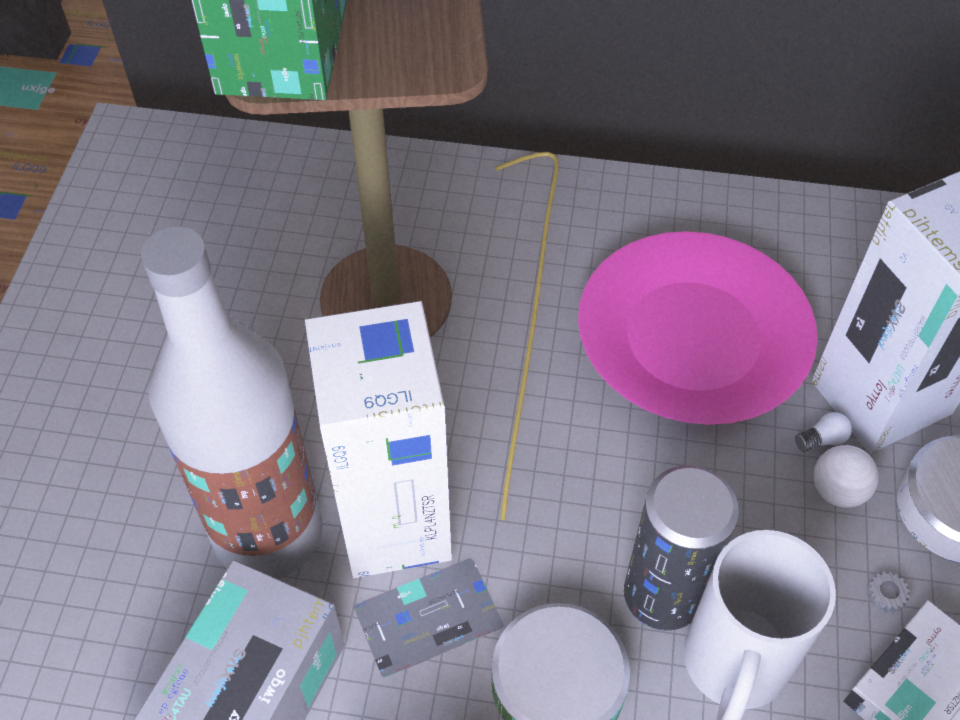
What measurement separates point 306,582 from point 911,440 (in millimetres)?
443

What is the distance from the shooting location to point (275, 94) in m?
0.64

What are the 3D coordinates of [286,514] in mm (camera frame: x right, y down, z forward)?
(-120, 96, 727)

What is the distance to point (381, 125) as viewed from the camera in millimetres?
755

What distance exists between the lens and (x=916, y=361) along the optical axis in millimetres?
746

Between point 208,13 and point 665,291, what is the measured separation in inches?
17.64

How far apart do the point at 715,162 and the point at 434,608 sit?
0.54 metres

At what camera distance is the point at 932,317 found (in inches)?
28.10

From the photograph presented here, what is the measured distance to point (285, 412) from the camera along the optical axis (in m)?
0.66

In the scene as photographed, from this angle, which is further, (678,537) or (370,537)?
(370,537)

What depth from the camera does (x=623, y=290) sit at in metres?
0.91

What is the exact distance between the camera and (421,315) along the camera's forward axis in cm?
66.3

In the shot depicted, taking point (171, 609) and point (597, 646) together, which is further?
point (171, 609)

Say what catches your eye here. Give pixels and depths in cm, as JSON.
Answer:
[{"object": "can", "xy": [678, 545], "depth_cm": 65.9}]

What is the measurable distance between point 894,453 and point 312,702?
442 mm

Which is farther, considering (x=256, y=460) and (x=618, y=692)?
(x=618, y=692)

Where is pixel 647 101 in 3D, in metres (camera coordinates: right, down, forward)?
(0.150, -0.232, 1.050)

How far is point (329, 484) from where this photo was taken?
826 millimetres
